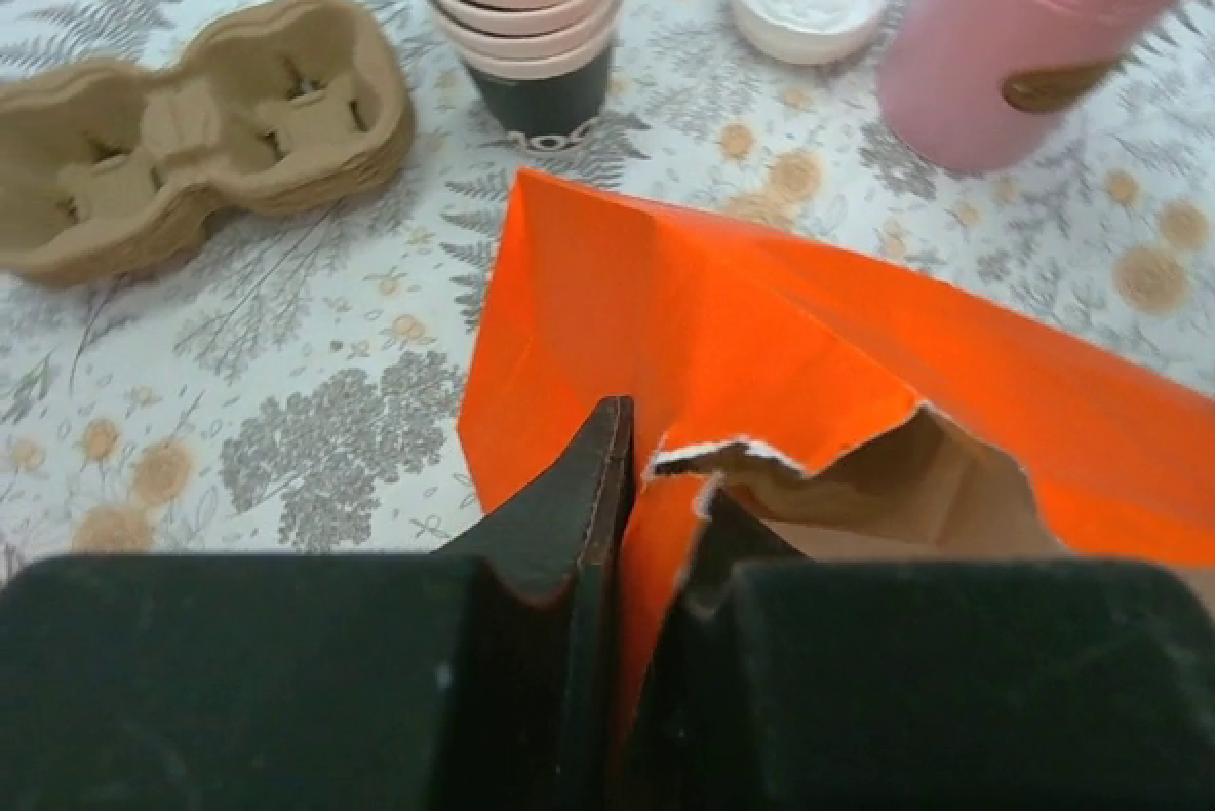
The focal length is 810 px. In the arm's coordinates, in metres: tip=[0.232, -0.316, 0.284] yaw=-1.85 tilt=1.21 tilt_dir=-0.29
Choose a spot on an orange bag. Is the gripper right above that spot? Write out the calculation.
Orange bag: at (772, 343)
Where the gripper would land: (615, 536)
Gap right in the image ≈ 0.015 m
Gap up in the image ≈ -0.002 m
Image right, in the arm's axes = (cos(yaw), sin(yaw)) = (cos(-1.85), sin(-1.85)) = (-0.276, -0.961)
Image up, in the arm's axes = (-sin(yaw), cos(yaw)) = (0.961, -0.276)
Move = gap right × image right + gap up × image up = 0.015 × (-0.276, -0.961) + (-0.002) × (0.961, -0.276) = (-0.006, -0.014) m
Goal = tip + move = (0.232, -0.316) + (-0.006, -0.014) = (0.226, -0.330) m
Length of the move = √((-0.006)² + (-0.014)²) = 0.015 m
Lined up (within 0.02 m)? 0.015 < 0.02, so yes
